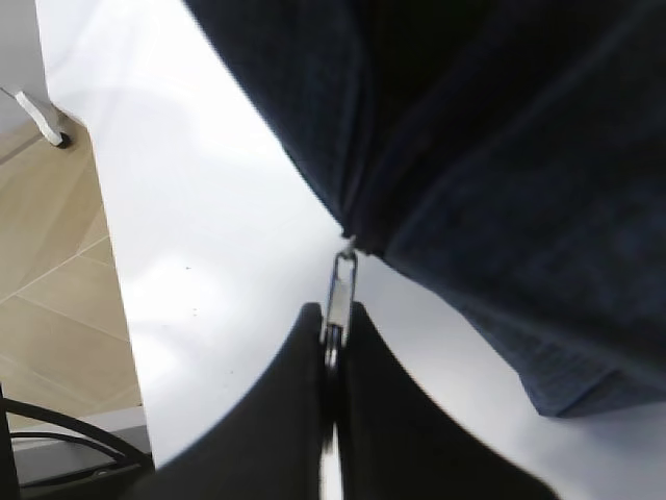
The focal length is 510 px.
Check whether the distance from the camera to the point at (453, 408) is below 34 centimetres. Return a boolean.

true

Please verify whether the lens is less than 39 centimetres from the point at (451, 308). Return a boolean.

true

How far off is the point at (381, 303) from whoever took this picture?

19.6 centimetres

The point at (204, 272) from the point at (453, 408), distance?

12.7 centimetres

